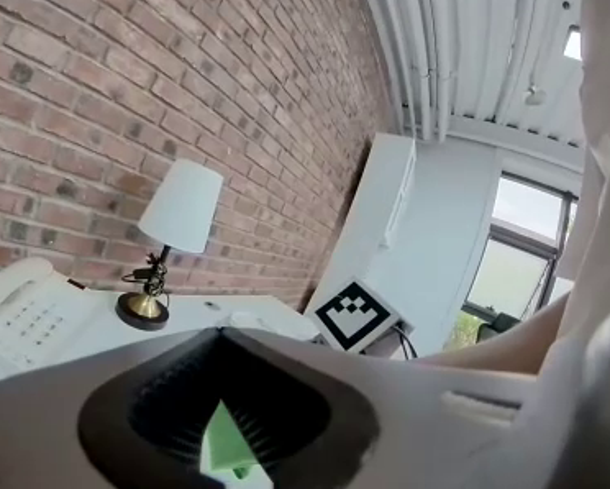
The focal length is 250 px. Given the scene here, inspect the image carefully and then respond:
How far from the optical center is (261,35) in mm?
610

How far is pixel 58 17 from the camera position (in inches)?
6.90

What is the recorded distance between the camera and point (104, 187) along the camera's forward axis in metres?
0.40

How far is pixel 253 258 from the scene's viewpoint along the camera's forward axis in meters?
1.03

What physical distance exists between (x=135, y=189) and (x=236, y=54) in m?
0.48

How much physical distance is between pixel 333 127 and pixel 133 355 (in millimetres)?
1351

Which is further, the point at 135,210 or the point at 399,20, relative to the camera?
the point at 399,20

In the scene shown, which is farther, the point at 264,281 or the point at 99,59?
the point at 264,281

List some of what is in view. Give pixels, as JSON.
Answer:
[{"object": "green cloth", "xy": [225, 443]}]

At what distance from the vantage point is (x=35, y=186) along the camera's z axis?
0.896 ft

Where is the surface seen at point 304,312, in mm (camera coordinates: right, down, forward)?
(5, 528, 1961)

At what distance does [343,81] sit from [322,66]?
0.861 ft

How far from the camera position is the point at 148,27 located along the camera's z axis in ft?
1.09

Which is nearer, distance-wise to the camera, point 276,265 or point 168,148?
point 168,148

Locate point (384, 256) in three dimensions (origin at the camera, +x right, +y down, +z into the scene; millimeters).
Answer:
(863, 140, 2795)

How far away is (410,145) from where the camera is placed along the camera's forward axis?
162.5 centimetres

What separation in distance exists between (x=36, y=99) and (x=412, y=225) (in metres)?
3.02

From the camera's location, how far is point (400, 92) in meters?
2.23
